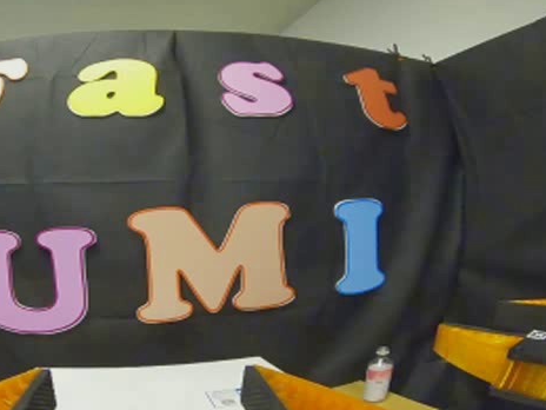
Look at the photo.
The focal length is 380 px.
### Please determine how far apart the little bottle at 378,375 and the spot at 11,225 are.
71.9 cm

### Report the depth value at the little bottle at 378,375.
61.1 cm

### Say the depth of the spot at 248,310.
64.0 cm

